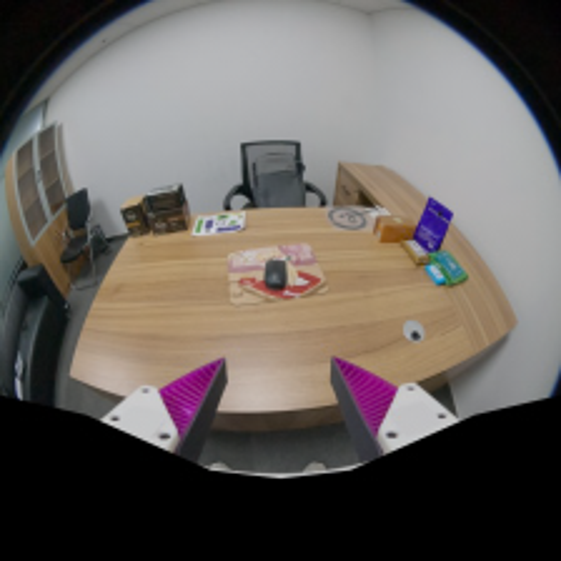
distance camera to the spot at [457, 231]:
84.0 cm
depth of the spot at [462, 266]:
65.7 cm
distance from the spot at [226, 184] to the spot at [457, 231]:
180.8 cm
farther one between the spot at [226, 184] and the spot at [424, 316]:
the spot at [226, 184]
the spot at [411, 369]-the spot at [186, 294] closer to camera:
the spot at [411, 369]
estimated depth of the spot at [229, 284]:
58.1 cm
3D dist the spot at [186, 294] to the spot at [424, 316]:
65.9 cm
